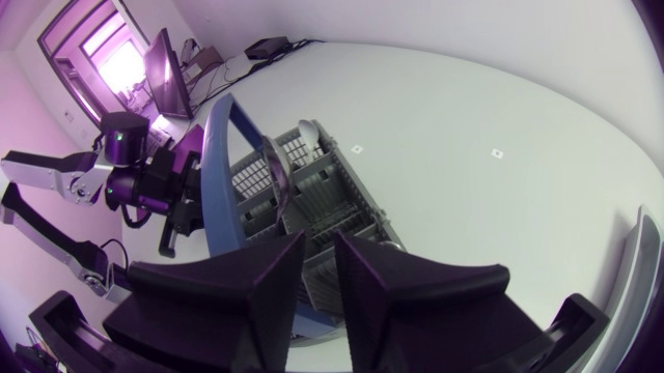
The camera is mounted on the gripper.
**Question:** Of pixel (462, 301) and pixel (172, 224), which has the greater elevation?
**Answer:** pixel (462, 301)

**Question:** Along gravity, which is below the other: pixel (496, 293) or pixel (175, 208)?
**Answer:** pixel (175, 208)

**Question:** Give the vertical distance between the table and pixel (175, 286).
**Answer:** 9.9 inches

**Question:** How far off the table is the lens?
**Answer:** 11.1 inches

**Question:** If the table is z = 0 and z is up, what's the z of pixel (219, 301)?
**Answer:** 9.7 inches

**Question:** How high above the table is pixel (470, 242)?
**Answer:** 0.0 inches

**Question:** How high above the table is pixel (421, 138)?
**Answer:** 0.0 inches

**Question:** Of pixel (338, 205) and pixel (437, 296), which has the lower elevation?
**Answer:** pixel (338, 205)

